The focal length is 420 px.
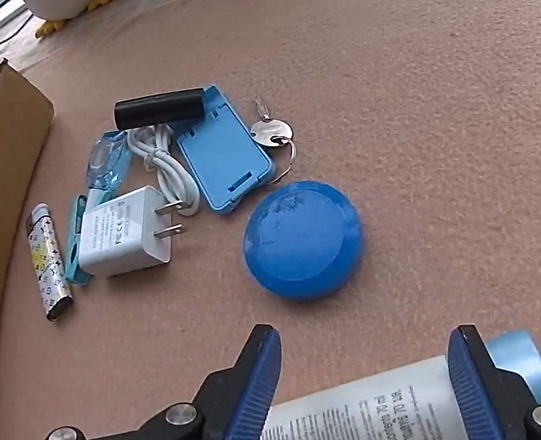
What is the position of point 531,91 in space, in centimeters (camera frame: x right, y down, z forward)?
(12.2, -6.4, 16.5)

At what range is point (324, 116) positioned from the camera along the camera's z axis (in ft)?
0.666

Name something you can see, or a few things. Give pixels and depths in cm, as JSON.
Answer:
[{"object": "white charger", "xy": [125, 242], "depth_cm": 19.1}, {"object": "patterned stick", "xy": [49, 262], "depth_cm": 23.1}, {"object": "blue round disc", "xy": [304, 239], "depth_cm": 16.5}, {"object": "black cylinder", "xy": [159, 111], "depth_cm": 22.0}, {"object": "blue phone stand", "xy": [226, 157], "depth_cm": 20.8}, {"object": "light blue cap", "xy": [523, 356], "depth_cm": 10.4}]

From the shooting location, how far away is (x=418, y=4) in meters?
0.214

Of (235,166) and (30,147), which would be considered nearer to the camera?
(235,166)

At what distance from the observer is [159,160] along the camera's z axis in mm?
213

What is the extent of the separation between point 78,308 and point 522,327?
224 millimetres

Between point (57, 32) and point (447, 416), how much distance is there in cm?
50.9

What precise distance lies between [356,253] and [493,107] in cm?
9.7

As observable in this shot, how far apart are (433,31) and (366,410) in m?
0.194

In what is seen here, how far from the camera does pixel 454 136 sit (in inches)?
6.77

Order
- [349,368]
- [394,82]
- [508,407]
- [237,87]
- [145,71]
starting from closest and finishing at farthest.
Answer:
1. [508,407]
2. [349,368]
3. [394,82]
4. [237,87]
5. [145,71]

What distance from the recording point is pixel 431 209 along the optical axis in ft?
0.536

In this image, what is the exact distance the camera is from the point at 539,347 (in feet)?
0.410

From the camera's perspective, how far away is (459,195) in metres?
0.161

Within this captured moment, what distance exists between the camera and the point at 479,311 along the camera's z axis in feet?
0.460

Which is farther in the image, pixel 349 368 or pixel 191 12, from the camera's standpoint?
pixel 191 12

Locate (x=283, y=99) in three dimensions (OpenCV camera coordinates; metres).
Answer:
(0.006, -0.064, 0.218)
